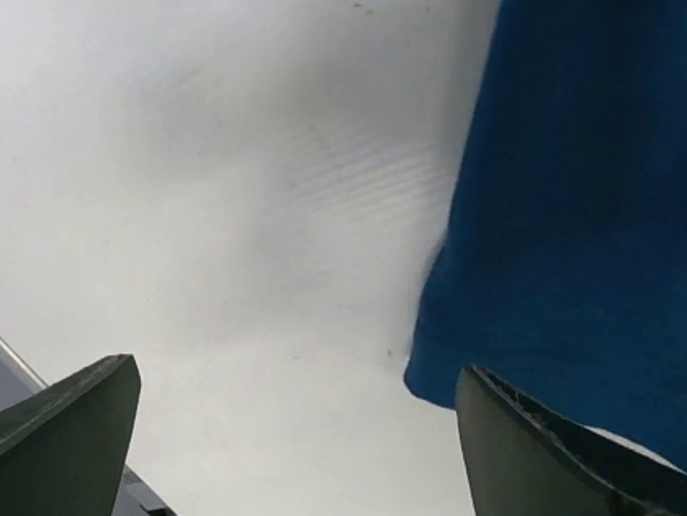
Q: Tell me how far into the scene the point at (437, 362) sits, measured from the camera. [centimetres]
A: 21.1cm
Q: How far are the point at (308, 87) and the point at (437, 362) from each other, in centimetres?
A: 9.7cm
Q: how far the point at (671, 74) from the point at (159, 71)
[centimetres]
A: 12.8cm
